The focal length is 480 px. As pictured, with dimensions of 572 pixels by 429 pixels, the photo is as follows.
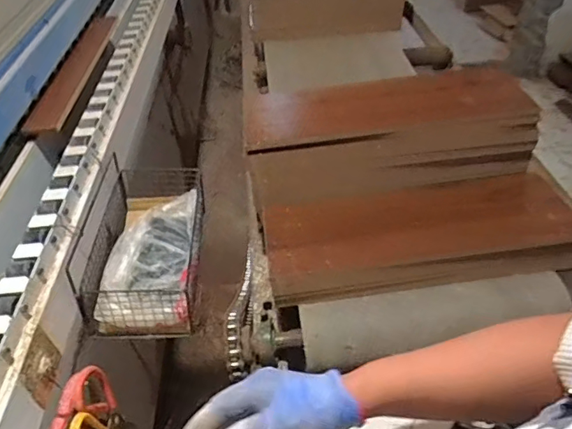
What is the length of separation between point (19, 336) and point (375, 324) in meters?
0.458

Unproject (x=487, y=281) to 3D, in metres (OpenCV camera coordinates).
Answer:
(0.305, 0.102, 0.728)

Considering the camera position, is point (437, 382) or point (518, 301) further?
point (518, 301)

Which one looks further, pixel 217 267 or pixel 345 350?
pixel 217 267

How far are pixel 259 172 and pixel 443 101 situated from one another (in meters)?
0.333

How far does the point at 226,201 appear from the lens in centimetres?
203.7

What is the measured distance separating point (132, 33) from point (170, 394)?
94.0 centimetres

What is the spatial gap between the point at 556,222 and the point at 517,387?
16.05 inches

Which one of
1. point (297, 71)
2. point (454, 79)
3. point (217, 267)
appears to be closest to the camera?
point (454, 79)

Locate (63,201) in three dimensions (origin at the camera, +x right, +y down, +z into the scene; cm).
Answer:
(-27.9, -1.6, 60.0)

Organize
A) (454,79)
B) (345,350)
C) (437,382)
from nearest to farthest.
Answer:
1. (437,382)
2. (345,350)
3. (454,79)

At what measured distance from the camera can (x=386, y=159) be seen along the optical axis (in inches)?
31.37

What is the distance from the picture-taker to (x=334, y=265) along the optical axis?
69.3 centimetres

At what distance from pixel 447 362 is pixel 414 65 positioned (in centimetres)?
128.8

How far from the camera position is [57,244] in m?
0.566

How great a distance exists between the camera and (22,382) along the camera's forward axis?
0.453 metres

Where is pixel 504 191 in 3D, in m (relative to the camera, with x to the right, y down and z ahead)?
(0.360, -0.038, 0.796)

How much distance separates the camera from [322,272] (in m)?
0.687

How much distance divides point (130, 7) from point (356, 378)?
1100 millimetres

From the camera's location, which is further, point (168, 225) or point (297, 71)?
point (297, 71)

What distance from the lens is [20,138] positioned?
2.339 ft

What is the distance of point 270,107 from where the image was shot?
2.775 feet

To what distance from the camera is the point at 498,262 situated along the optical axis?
71.7 cm
